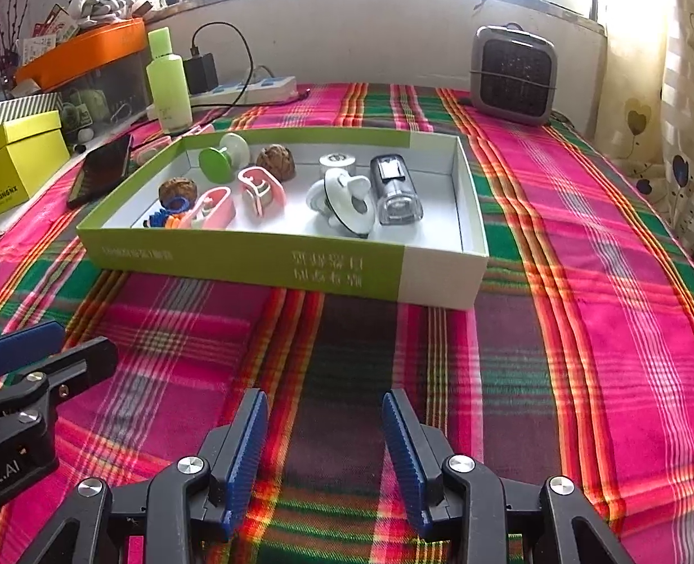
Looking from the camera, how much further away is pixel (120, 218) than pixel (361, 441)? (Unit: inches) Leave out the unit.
3.7
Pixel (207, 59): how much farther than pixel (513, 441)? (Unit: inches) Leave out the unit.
13.0
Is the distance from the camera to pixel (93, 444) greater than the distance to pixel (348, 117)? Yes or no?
No
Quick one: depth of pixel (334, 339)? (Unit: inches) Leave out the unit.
6.2
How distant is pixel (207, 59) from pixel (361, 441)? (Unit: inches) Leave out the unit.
23.0
